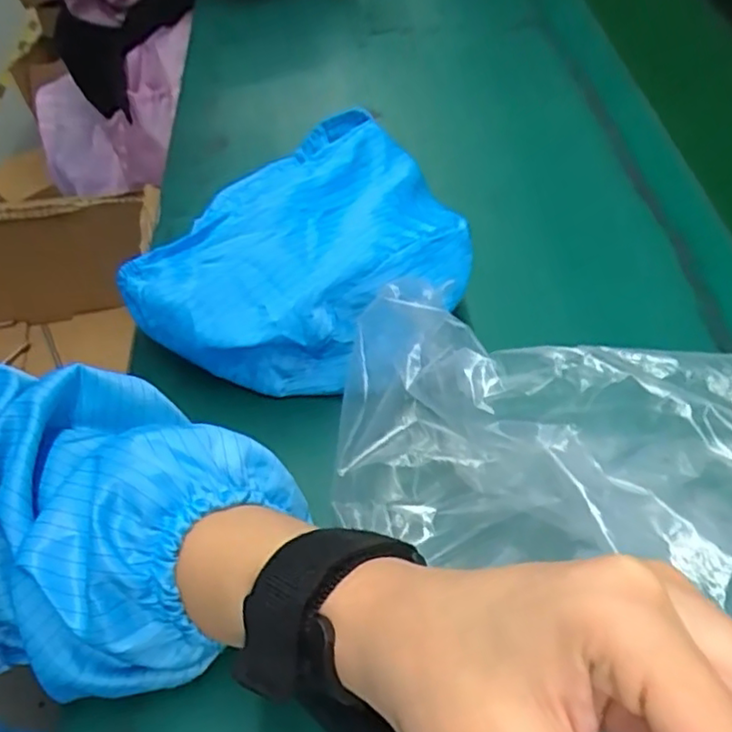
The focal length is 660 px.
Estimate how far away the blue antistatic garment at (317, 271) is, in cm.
37.3
